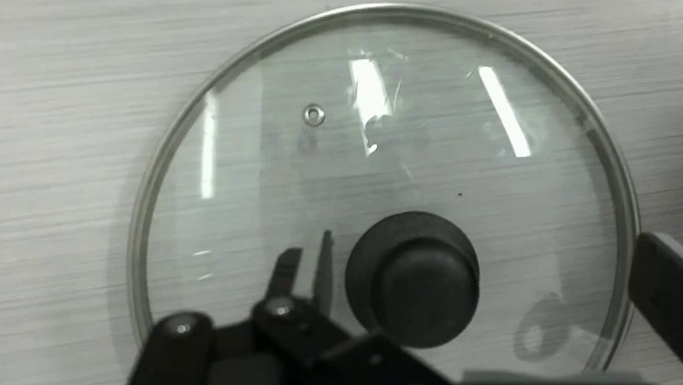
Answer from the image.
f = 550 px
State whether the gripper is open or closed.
It looks open.
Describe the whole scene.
A round, clear lid with a metal rim and a dark handle in the middle lies on a pale, streaked surface. Bright reflections show on the lid, and dark parts of a gripper reach in from the bottom and right edges.
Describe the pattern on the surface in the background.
The surface is pale grey with fine streaks running roughly horizontally, like wood grain.
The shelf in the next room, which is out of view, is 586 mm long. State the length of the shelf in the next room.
586 mm
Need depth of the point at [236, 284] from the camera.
~26.9 cm
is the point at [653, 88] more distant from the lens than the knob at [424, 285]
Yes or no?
yes
